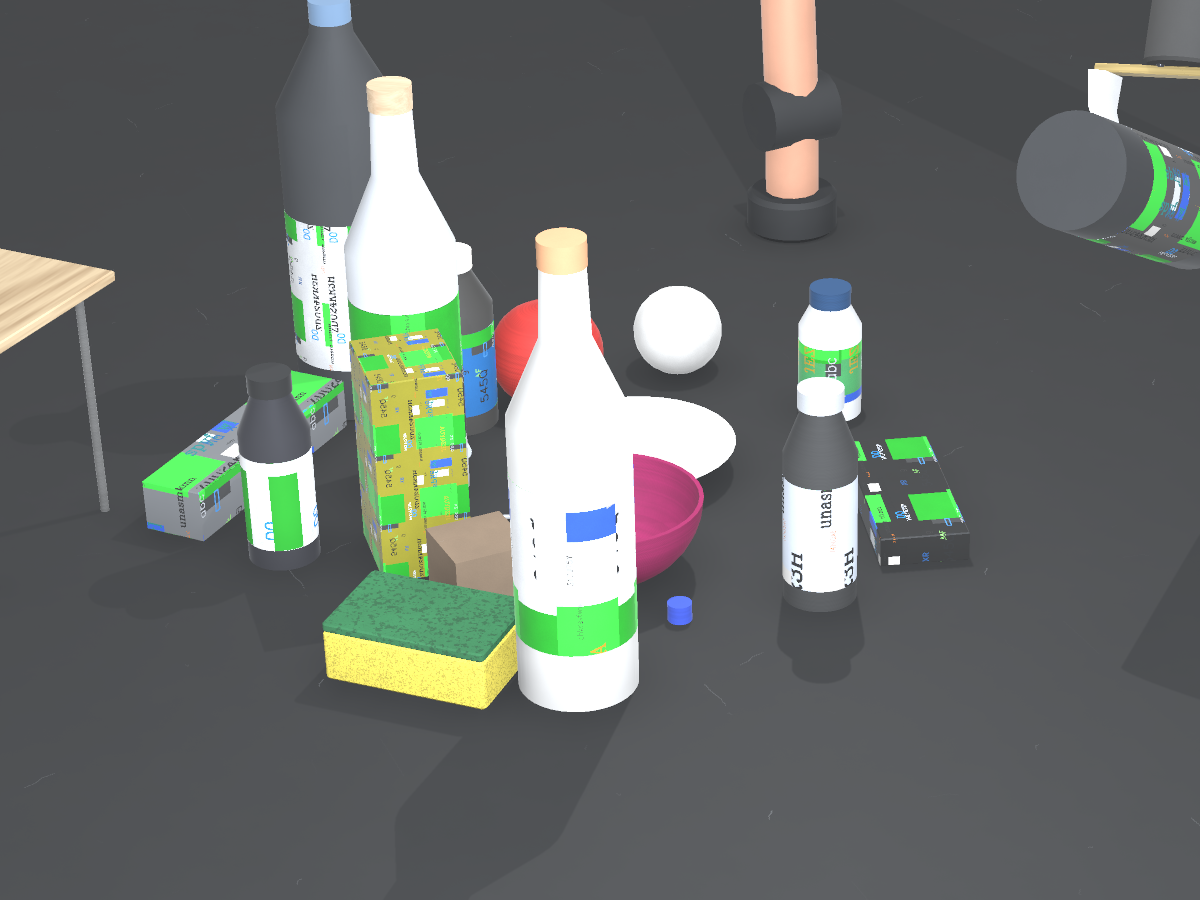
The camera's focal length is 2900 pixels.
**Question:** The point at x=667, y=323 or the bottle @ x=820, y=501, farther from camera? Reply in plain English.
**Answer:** It's the point at x=667, y=323.

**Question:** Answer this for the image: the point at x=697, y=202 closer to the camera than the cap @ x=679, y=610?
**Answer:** nope

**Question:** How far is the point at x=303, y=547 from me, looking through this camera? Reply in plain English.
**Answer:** It's about 6.4 feet away.

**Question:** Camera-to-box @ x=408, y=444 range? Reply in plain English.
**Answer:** 6.2 feet, roughly.

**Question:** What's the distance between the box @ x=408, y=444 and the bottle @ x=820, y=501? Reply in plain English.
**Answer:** That's roughly 0.9 feet.

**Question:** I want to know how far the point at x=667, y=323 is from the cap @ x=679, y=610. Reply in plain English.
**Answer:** My estimate is 1.2 feet.

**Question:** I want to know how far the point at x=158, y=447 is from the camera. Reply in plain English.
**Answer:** I'd estimate 7.0 feet.

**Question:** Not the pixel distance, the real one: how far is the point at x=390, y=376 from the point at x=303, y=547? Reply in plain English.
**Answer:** Looks like 0.5 feet.

